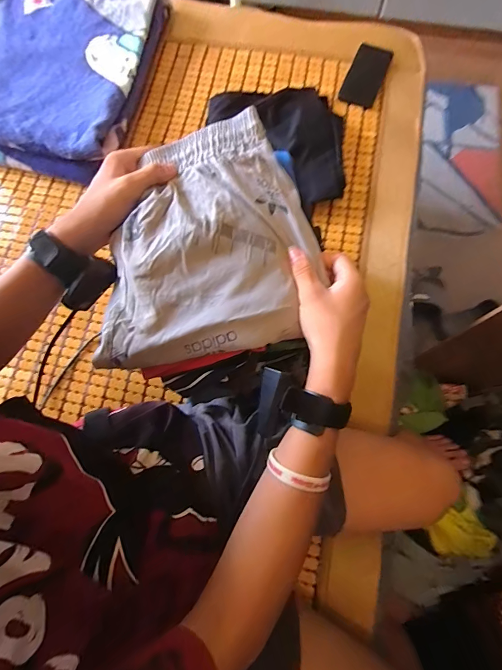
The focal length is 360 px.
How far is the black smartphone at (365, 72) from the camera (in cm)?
75.7
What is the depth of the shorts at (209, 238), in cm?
38.0
